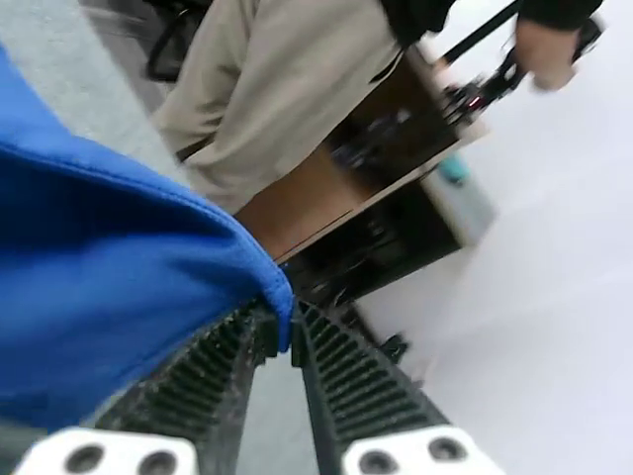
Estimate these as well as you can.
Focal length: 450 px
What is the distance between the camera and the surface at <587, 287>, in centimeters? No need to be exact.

157 centimeters.

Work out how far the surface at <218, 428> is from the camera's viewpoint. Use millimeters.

84 millimeters.

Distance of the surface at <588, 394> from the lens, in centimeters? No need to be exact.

119 centimeters.

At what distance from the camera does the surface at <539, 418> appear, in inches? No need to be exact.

48 inches.

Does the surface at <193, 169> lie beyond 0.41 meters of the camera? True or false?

True.

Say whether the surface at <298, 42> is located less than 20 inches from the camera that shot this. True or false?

False.

